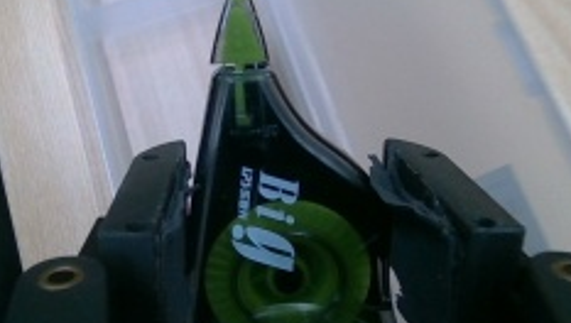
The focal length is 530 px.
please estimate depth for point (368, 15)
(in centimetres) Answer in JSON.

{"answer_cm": 21.4}

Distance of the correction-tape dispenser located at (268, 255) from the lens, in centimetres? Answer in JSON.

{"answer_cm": 8.7}

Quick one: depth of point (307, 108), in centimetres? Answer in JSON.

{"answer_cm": 20.4}

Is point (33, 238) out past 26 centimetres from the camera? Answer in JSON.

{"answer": false}

